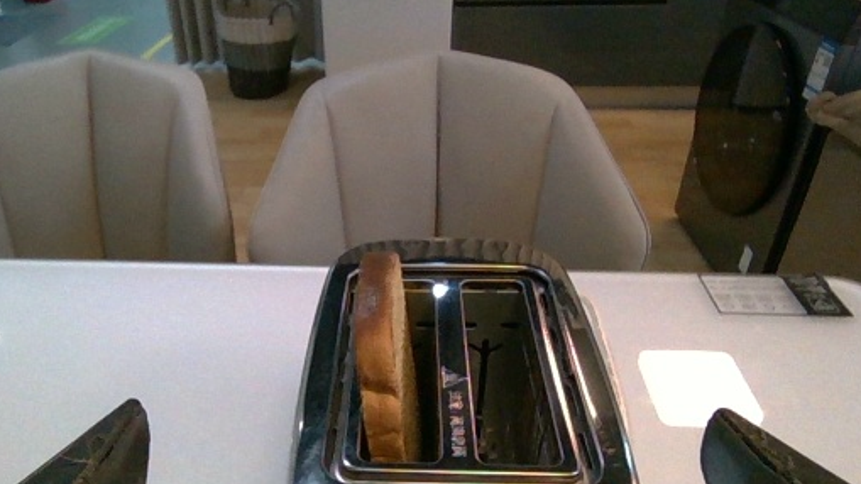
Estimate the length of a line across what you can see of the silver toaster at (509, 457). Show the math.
True size ≈ 15.0 cm
Endpoints: (293, 457), (631, 457)
Apparent size = 631 − 293 = 338 px
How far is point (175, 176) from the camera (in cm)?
92.8
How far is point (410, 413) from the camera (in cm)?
33.6
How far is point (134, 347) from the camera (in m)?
0.674
